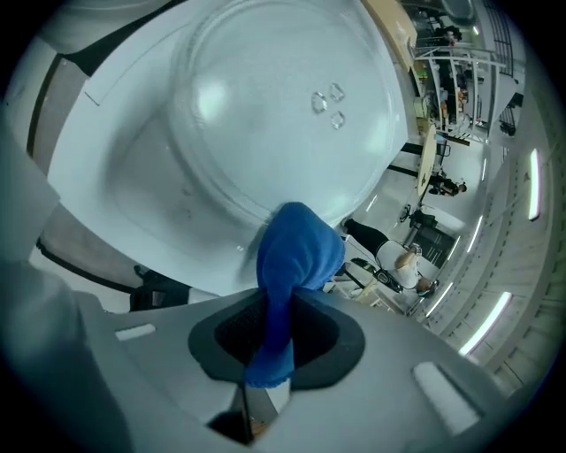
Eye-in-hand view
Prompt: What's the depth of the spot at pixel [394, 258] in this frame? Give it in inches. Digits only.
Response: 48.6

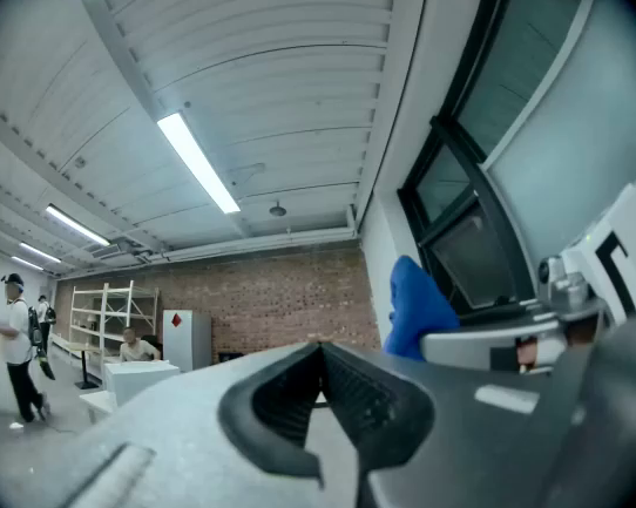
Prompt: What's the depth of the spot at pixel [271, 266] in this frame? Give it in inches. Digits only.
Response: 104.0

